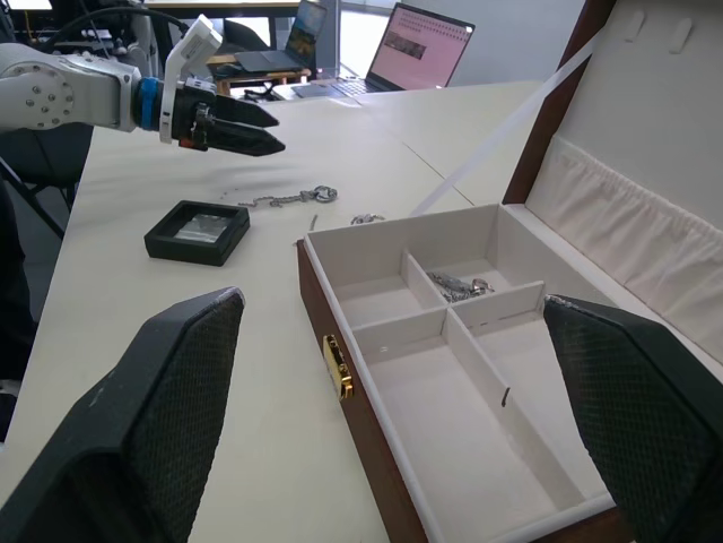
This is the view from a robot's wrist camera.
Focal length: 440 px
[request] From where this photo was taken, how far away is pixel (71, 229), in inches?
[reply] 16.1
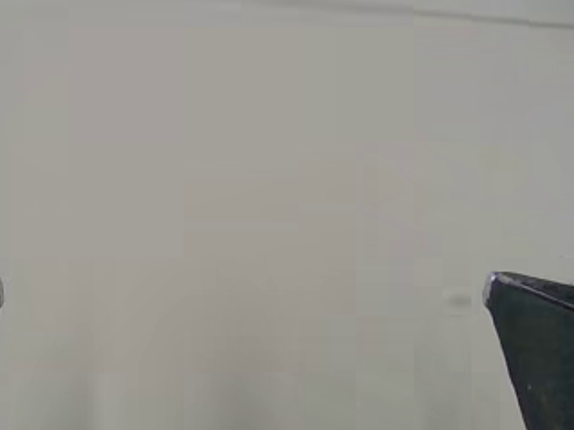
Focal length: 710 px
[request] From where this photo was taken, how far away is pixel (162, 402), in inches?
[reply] 6.2
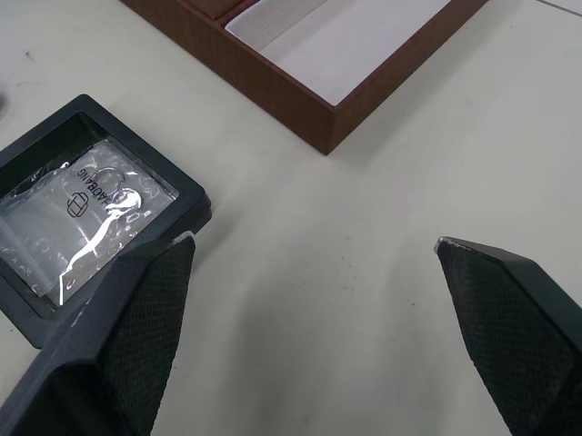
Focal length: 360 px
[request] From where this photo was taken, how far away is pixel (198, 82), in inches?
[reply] 7.1
